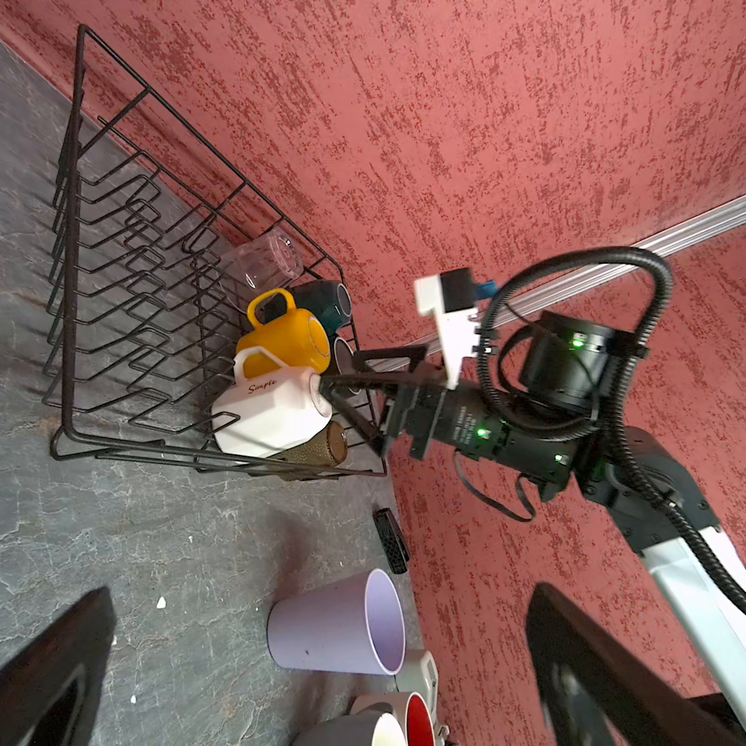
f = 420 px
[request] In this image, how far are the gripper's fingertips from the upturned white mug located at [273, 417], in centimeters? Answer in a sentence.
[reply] From the fingertips, the distance to the upturned white mug located at [273, 417] comes to 32.5 cm.
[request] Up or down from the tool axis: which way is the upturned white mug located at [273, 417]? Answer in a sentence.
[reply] In the gripper frame, the vertical direction toward the upturned white mug located at [273, 417] is down.
